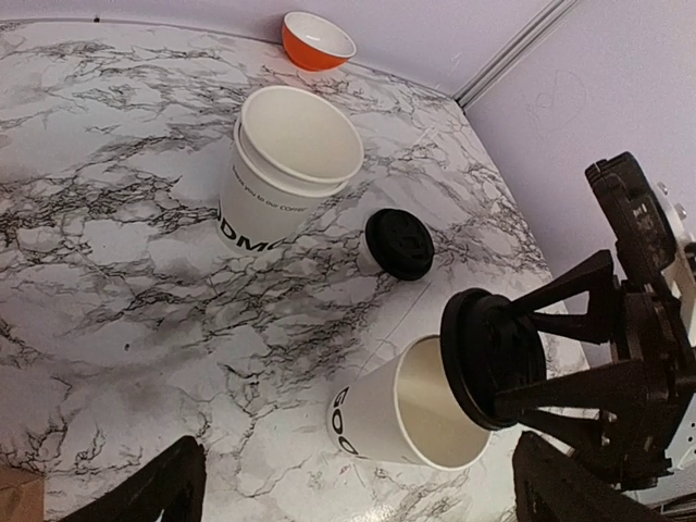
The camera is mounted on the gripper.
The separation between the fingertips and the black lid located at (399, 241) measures 31.1 centimetres.
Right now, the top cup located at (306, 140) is 22.9 centimetres from the gripper tips.
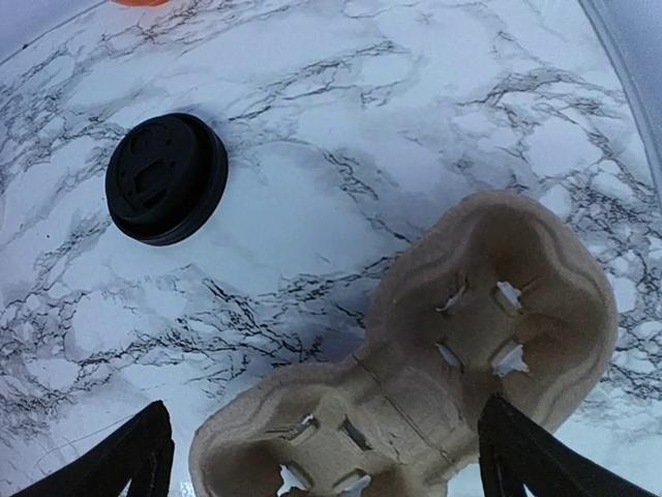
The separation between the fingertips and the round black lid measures 16.7 centimetres.
